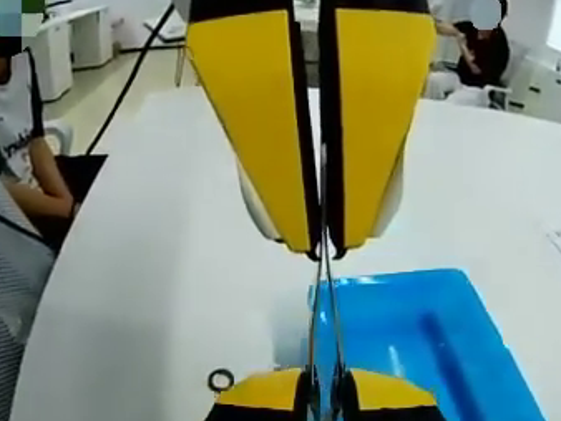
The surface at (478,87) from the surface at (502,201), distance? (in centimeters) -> 194.8 centimeters
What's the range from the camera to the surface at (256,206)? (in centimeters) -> 6.4 centimeters
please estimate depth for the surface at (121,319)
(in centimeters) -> 25.1 centimeters
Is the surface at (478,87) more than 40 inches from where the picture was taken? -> yes
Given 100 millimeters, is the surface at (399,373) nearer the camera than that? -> no
